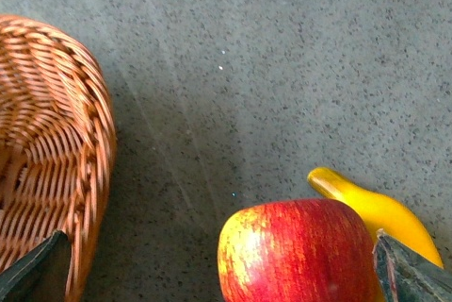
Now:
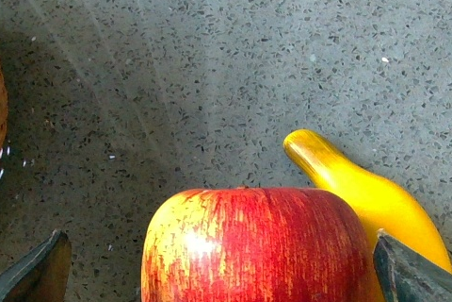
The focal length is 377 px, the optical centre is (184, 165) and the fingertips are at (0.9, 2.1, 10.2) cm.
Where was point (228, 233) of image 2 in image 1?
[273, 224]
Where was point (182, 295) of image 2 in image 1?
[249, 266]
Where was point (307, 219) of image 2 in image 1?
[321, 212]
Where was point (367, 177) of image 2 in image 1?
[372, 196]
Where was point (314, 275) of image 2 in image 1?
[329, 243]
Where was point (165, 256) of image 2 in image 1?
[235, 245]
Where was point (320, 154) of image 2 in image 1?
[334, 182]
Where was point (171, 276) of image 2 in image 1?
[241, 256]
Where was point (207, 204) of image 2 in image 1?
[259, 210]
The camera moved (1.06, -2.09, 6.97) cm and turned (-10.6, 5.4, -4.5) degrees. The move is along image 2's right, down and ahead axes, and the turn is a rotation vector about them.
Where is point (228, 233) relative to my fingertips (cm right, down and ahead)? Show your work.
Same point in image 1: (273, 224)
Lens distortion: small
Without the rotation = (273, 224) rotated by (10.6, -5.4, 4.5) degrees = (233, 159)
Parallax in y = 159 - 233 = -74 px
Pixels from centre = 159 - 165 = -6 px
Depth = (focal length * move down - pixels from centre * move ahead) / parallax = (377 * (-2.09) - (-6) * 6.97) / (-74) = (-787.93 - (-41.82)) / (-74) = -746.11 / (-74) = 10.1 cm
Right of the camera = (x - centre x) * depth / focal length = (228 - 184) * 10.1 / 377 = 1.2 cm
Down from the camera = (y - centre y) * depth / focal length = (233 - 165) * 10.1 / 377 = 1.8 cm
Offset = (right, down, depth) - fingertips = (1.2, 1.8, 10.1) - (0.9, 2.1, 10.2) = (0.3, -0.3, -0.1) cm
Between the fingers? yes
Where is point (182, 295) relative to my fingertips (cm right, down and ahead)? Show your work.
Same point in image 1: (249, 266)
Lens distortion: small
Without the rotation = (249, 266) rotated by (10.6, -5.4, 4.5) degrees = (206, 197)
Parallax in y = 197 - 295 = -98 px
Pixels from centre = 197 - 165 = 32 px
Depth = (focal length * move down - pixels from centre * move ahead) / parallax = (377 * (-2.09) - 32 * 6.97) / (-98) = (-787.93 - 223.04) / (-98) = -1010.97 / (-98) = 10.3 cm
Right of the camera = (x - centre x) * depth / focal length = (182 - 184) * 10.3 / 377 = -0.1 cm
Down from the camera = (y - centre y) * depth / focal length = (295 - 165) * 10.3 / 377 = 3.6 cm
Offset = (right, down, depth) - fingertips = (-0.1, 3.6, 10.3) - (0.9, 2.1, 10.2) = (-1.0, 1.5, 0.1) cm
Between the fingers? maybe
